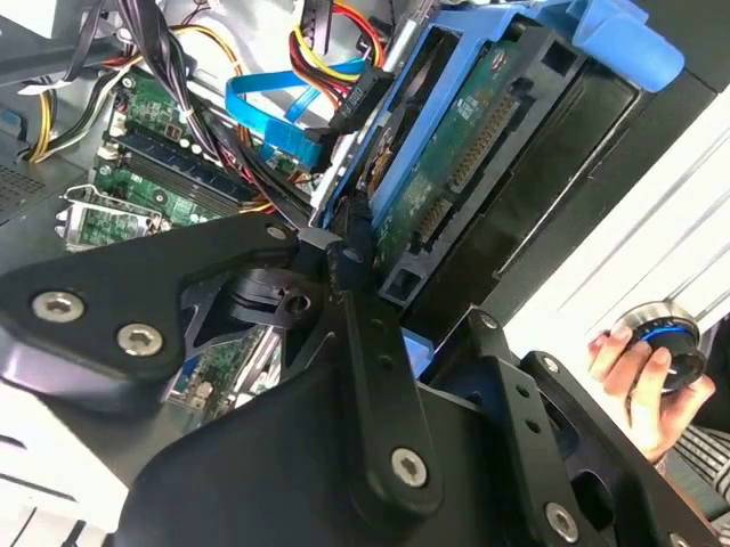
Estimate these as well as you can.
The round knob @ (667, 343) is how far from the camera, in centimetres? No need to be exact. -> 38 centimetres
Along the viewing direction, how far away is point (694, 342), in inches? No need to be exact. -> 15 inches
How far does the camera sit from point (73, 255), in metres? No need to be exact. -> 0.07 metres
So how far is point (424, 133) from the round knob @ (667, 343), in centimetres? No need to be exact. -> 37 centimetres
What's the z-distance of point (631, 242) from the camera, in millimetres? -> 380 millimetres
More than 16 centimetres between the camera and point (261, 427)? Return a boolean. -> false
